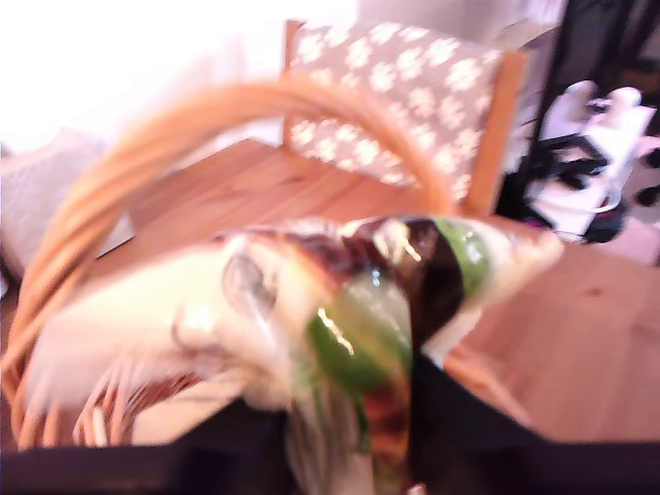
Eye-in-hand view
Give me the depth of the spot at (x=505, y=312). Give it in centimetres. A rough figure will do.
42 centimeters
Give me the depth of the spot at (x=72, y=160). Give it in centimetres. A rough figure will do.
44 centimeters
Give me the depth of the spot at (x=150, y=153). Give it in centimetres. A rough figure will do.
12 centimeters
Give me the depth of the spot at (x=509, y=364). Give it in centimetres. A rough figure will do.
37 centimeters
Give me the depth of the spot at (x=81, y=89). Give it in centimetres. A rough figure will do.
52 centimeters
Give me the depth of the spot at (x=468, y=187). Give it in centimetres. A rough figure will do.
56 centimeters
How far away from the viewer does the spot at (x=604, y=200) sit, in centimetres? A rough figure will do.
116 centimeters
